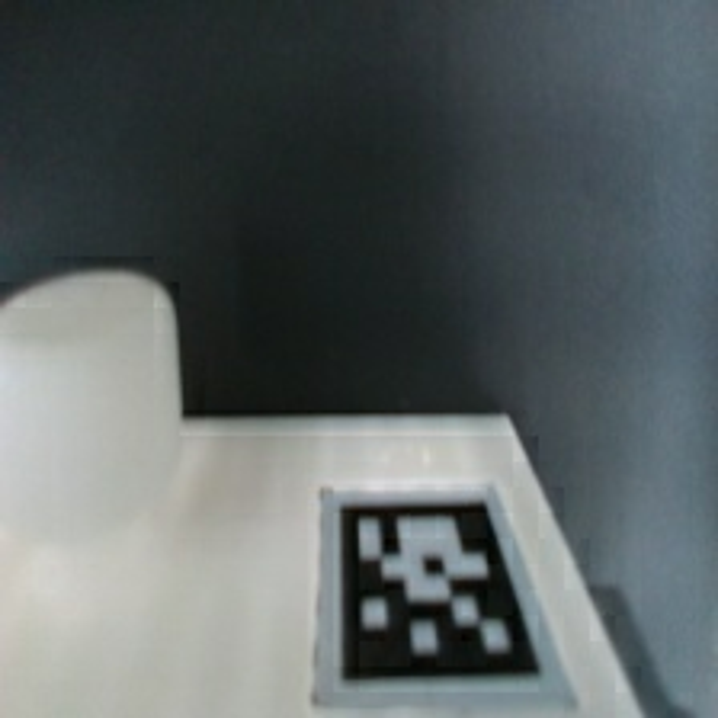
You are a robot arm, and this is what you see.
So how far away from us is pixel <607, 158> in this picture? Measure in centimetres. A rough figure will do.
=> 8
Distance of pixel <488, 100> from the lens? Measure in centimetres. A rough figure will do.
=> 8
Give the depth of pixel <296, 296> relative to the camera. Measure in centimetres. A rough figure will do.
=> 8
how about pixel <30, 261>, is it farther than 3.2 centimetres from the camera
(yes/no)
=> Yes.
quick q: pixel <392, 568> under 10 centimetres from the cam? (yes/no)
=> Yes.
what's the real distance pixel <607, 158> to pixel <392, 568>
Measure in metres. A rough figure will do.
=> 0.05
